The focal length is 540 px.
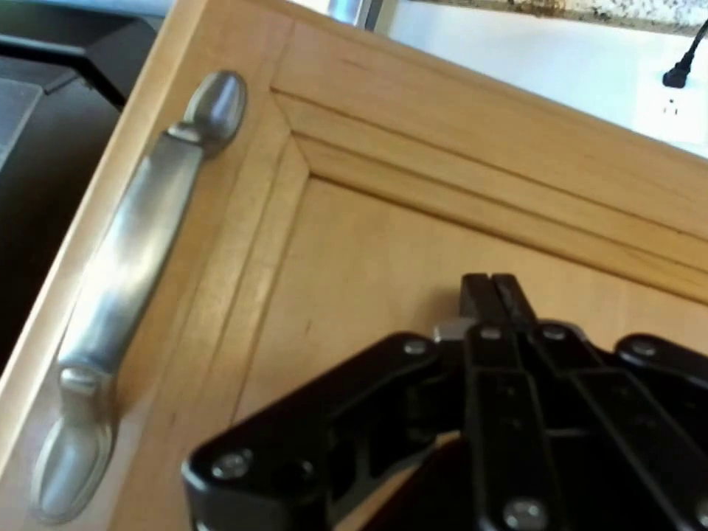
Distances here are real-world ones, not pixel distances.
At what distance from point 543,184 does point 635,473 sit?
127 millimetres

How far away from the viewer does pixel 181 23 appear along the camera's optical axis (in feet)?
0.504

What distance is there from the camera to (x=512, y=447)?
8.0 centimetres

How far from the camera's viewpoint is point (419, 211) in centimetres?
18.4

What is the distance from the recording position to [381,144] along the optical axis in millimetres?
176

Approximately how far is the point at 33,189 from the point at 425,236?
0.145 meters

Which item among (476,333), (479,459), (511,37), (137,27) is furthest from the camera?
(511,37)

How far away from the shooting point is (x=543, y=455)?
0.252 feet

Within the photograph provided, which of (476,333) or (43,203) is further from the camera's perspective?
(43,203)

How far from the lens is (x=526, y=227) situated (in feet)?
0.620

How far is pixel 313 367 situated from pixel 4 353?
0.122 meters

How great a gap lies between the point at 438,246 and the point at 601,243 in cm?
6.3

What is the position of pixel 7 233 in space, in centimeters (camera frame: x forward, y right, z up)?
(20.2, -12.2, 1.1)

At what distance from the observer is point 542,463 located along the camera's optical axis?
75 millimetres

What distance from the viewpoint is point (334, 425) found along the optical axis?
0.097m

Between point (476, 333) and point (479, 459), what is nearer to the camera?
point (479, 459)

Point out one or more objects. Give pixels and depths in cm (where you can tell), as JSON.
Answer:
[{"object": "silver handle", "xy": [133, 257]}, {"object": "door", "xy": [389, 243], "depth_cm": 17.9}]

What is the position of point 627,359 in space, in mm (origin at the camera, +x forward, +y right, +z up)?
(115, 60, -21)
